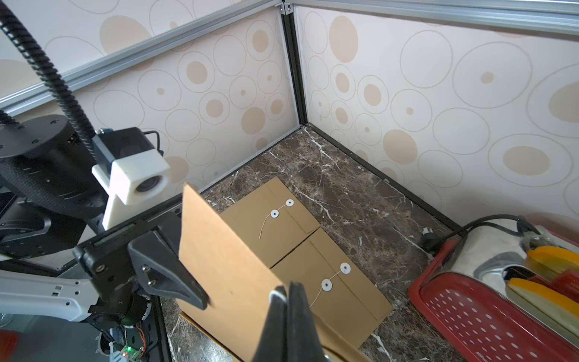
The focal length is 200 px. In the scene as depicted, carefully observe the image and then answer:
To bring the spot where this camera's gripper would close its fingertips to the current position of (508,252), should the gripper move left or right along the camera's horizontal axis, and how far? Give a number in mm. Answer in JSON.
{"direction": "right", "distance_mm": 327}

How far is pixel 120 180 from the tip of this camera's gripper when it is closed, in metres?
0.135

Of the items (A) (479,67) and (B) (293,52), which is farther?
(B) (293,52)

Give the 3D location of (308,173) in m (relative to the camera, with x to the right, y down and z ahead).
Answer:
(0.071, -0.022, 0.712)

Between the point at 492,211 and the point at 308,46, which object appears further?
the point at 308,46

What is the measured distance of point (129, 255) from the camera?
180mm

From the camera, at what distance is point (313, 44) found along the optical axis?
0.644 meters

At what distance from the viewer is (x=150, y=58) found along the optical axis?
1.703 feet

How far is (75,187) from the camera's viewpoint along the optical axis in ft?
0.639

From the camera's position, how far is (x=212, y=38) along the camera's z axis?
57.4 centimetres

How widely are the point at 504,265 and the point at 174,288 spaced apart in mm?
430

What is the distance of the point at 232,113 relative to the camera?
726mm

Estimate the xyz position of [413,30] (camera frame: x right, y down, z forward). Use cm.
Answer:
(24.6, -27.4, 39.8)

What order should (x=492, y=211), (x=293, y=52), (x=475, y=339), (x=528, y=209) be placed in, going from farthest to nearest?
1. (x=293, y=52)
2. (x=492, y=211)
3. (x=528, y=209)
4. (x=475, y=339)

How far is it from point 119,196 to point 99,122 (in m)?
0.550

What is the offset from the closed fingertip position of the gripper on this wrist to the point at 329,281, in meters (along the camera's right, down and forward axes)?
(0.098, 0.180, 0.395)

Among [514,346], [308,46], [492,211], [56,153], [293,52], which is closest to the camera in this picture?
[56,153]

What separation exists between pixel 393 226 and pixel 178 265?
53.2cm

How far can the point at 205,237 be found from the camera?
125 millimetres

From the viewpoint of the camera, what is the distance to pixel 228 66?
63.8 cm

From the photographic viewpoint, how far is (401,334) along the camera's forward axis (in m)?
0.413

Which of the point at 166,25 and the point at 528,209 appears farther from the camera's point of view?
the point at 166,25

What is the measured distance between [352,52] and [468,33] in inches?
10.27

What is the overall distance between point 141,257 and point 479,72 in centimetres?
54.4

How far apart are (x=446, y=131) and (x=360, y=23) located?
305 millimetres

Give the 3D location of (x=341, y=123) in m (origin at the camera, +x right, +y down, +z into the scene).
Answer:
(0.194, -0.190, 0.737)

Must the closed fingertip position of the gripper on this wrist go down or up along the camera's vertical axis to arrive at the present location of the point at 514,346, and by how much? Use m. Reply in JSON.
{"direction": "down", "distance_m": 0.156}
